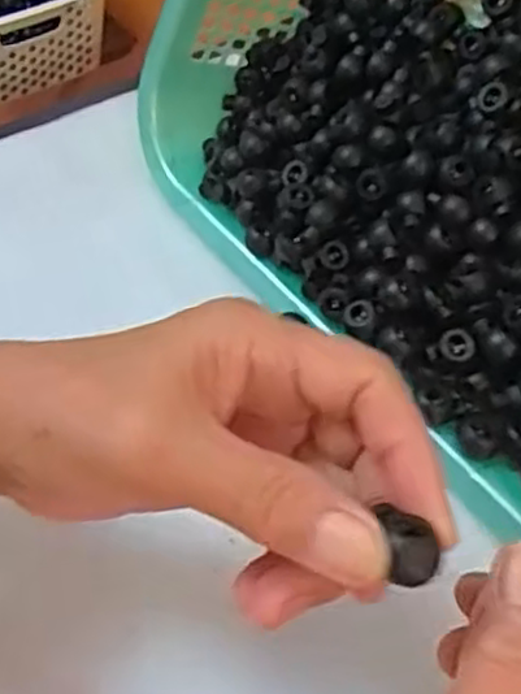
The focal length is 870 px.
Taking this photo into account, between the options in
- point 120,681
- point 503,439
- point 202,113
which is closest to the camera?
point 120,681

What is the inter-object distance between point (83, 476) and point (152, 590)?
11.1 centimetres

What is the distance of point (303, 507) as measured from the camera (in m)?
0.232

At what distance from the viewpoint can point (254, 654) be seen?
0.328 m

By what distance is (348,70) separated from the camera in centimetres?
43.9

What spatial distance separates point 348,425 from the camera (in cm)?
26.4

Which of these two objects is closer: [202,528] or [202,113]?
[202,528]

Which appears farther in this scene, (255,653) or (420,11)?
(420,11)

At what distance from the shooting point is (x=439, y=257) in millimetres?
398

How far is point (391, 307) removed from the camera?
1.280ft

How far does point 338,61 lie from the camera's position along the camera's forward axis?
1.447 feet

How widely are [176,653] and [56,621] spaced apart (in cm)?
4.5

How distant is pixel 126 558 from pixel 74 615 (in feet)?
0.090

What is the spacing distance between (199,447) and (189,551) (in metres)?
0.127

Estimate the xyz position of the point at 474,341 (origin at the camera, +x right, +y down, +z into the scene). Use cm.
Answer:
(8.9, -0.4, 38.3)

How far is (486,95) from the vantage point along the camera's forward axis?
39.4 centimetres

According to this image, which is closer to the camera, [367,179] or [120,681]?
[120,681]

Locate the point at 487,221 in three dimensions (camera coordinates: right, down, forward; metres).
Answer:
(0.100, -0.056, 0.393)

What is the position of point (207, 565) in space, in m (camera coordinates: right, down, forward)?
(-0.021, 0.081, 0.346)

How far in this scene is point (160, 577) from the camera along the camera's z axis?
343 mm

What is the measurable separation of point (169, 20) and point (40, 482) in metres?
0.291

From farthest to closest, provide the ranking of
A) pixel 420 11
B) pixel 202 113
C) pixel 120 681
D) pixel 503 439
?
pixel 202 113 → pixel 420 11 → pixel 503 439 → pixel 120 681

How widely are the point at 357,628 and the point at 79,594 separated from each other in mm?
101
